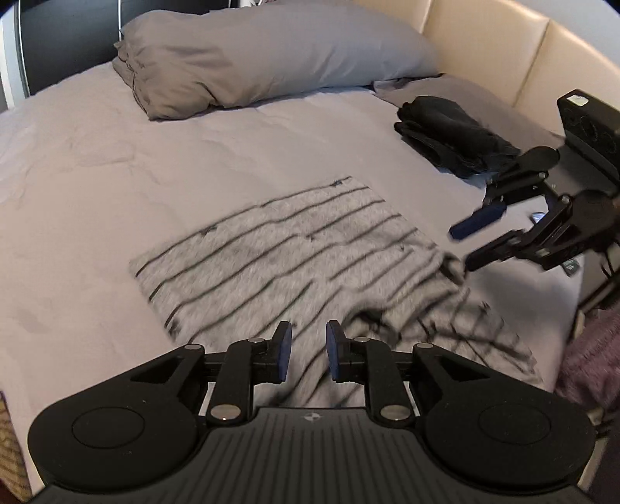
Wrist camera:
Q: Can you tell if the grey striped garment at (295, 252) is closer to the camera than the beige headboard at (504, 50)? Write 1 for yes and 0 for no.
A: 1
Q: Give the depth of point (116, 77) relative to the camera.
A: Roughly 67.7 centimeters.
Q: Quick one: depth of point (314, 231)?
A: It's 31.5 centimeters away.
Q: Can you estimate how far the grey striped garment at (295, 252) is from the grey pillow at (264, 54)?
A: That's roughly 52.2 centimeters.
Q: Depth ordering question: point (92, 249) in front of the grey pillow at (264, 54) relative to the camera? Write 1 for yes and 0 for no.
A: 1
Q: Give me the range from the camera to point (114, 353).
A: Roughly 20.8 centimeters.
